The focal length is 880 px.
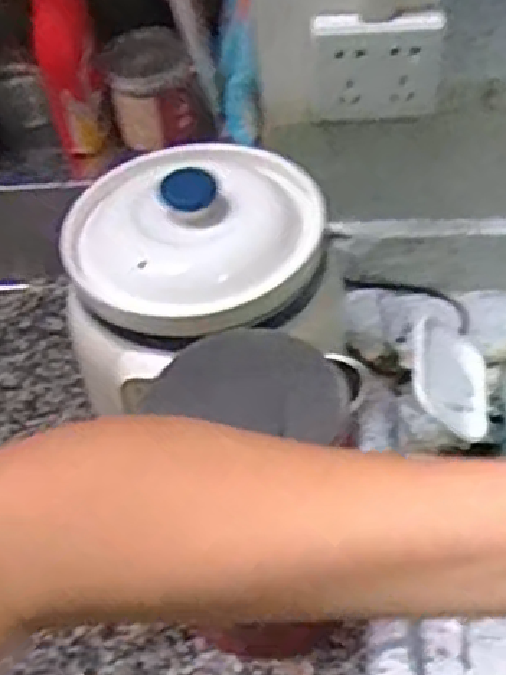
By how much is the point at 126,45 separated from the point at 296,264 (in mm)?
311

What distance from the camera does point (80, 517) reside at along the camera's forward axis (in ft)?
0.926

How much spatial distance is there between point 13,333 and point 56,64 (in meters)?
0.269

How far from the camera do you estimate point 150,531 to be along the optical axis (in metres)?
0.280

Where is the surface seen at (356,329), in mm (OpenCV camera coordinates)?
(105, -7, 892)

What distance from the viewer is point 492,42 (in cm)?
76.3

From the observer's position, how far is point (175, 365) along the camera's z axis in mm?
594

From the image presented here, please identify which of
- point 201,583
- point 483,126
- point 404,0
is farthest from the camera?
point 483,126

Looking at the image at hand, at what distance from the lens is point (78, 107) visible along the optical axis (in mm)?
872

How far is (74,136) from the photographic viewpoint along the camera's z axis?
880 mm

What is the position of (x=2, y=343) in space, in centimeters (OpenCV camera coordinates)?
(-25.9, 0.8, 92.0)

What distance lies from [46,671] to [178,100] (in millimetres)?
532

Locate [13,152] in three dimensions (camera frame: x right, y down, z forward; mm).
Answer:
(-239, -183, 908)

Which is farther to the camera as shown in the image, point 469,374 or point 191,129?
point 191,129

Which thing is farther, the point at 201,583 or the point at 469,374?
the point at 469,374

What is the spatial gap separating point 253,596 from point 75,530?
6.1 cm

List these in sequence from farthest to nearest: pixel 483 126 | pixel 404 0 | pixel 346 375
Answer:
pixel 483 126
pixel 404 0
pixel 346 375

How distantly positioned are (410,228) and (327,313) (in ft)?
0.568

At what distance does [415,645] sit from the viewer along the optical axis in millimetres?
675

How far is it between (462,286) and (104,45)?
42.9 cm

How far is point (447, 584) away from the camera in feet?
0.917

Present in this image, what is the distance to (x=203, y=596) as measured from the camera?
0.278 meters

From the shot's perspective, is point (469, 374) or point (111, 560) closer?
point (111, 560)
